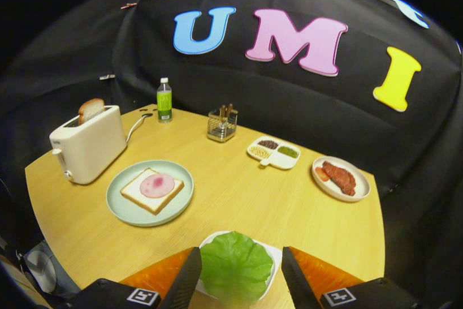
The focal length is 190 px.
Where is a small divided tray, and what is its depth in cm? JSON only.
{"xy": [268, 154], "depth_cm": 56.8}
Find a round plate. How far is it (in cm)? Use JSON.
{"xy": [130, 213], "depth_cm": 31.8}
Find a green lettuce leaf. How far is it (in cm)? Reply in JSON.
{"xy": [235, 258], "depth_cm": 25.4}
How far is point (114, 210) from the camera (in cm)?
30.2
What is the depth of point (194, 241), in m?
0.308
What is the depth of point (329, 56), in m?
0.472
